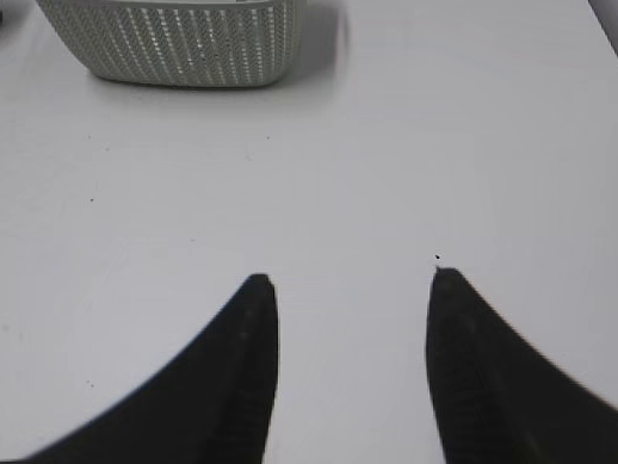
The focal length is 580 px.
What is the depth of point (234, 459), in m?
0.081
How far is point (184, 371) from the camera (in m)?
0.082
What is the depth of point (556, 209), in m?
0.412
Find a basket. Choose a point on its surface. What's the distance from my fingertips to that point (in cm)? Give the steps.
Where the fingertips would meet: pixel (356, 318), depth ≈ 12.1 cm
Basket: pixel (156, 8), depth ≈ 41.1 cm
Ahead = object depth - fingertip depth = 41.1 - 12.1 = 29.0 cm
Right of the fingertips ≈ -14.2 cm
Down from the fingertips ≈ -15.6 cm
Straight-line distance = √(ahead² + right² + down²) = √(29.0² + (-14.2)² + (-15.6)²) = 35.9 cm
